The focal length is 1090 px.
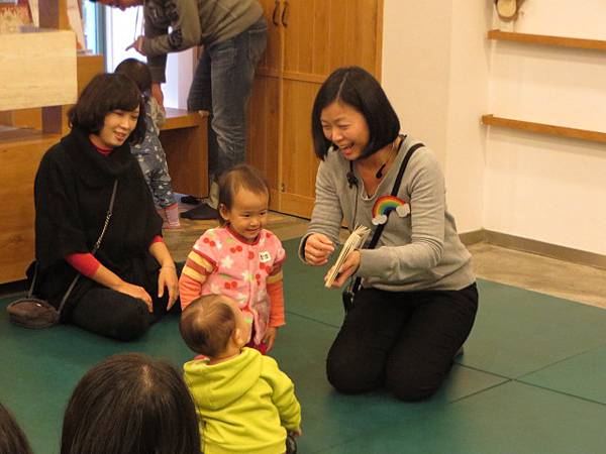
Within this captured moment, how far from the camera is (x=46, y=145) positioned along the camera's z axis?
4.19 meters

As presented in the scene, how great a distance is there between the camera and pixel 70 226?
3.74m

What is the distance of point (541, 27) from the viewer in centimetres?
480

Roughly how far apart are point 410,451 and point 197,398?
664 mm

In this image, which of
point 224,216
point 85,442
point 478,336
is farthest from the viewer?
point 478,336

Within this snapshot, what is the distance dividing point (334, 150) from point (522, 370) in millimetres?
931

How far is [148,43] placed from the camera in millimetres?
5363

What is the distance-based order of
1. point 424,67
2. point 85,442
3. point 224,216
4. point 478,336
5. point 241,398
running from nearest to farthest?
point 85,442, point 241,398, point 224,216, point 478,336, point 424,67

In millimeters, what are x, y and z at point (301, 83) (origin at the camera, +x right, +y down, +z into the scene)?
(-8, -718, 5453)

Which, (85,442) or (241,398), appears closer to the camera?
(85,442)

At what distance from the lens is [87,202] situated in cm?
379

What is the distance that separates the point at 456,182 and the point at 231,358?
2.71 m

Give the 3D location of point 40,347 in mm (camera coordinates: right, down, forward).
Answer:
(-868, 400, 3621)

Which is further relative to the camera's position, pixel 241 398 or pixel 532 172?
pixel 532 172

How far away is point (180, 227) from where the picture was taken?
5.39m

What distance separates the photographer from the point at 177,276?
3928 millimetres

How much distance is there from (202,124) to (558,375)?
9.69ft

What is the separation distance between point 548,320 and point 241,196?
148 centimetres

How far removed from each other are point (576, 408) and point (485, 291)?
3.90 ft

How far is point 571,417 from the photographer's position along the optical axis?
3137 mm

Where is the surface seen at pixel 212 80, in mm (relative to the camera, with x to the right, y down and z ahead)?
(-450, -732, 5445)

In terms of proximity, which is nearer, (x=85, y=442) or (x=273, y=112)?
(x=85, y=442)

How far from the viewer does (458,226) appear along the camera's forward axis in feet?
16.7
